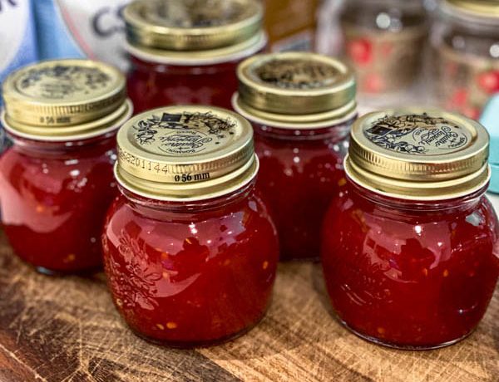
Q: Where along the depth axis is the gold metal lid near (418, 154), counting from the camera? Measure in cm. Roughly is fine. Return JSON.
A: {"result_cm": 45}
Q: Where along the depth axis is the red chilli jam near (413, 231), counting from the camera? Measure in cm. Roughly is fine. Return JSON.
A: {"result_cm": 46}
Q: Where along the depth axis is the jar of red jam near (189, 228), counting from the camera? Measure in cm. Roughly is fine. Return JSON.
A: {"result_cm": 46}
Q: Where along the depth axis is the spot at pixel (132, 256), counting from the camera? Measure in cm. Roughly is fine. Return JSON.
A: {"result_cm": 47}
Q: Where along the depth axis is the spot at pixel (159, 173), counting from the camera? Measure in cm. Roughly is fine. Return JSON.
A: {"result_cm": 45}
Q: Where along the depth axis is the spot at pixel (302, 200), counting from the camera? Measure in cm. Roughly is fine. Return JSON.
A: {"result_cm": 52}
